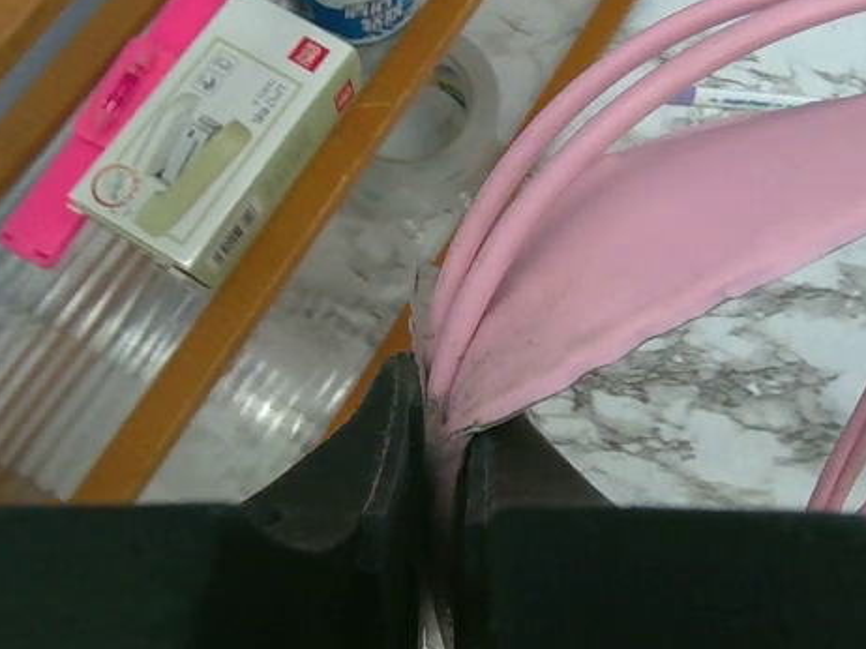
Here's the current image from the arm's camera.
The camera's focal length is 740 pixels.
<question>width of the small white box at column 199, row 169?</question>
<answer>6.1 centimeters wide.</answer>
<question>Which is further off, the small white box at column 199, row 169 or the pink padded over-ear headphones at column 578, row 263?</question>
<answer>The small white box is further.</answer>
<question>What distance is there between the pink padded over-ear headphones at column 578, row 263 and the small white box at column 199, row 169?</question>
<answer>About 21.0 centimeters apart.</answer>
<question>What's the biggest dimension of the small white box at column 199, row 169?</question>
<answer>I'd say 11.1 centimeters.</answer>
